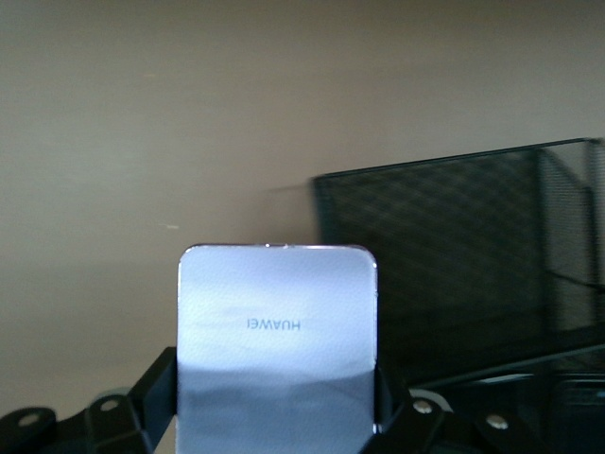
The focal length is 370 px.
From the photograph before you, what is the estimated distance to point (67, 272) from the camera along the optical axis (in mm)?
341

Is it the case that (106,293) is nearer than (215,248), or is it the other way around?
(215,248)

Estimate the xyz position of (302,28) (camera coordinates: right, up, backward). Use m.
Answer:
(-0.002, 0.189, -0.344)

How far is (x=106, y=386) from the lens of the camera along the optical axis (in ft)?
1.162

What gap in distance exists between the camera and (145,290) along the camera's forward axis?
35.0 cm

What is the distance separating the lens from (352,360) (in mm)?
132

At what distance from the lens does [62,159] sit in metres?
0.331

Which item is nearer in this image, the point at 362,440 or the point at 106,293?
the point at 362,440

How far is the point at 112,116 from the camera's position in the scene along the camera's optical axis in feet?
1.092

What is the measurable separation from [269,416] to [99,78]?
1.090 feet

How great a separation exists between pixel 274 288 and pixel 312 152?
240mm

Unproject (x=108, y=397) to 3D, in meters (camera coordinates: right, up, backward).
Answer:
(-0.061, -0.052, -0.112)

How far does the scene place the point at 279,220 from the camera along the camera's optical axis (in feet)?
1.170

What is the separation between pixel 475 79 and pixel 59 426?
1.354ft

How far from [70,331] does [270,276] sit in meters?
0.310

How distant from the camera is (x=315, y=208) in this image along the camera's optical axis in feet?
1.176

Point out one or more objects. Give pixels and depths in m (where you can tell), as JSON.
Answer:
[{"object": "mesh basket", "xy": [454, 237]}, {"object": "phone", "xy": [277, 322], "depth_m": 0.134}]
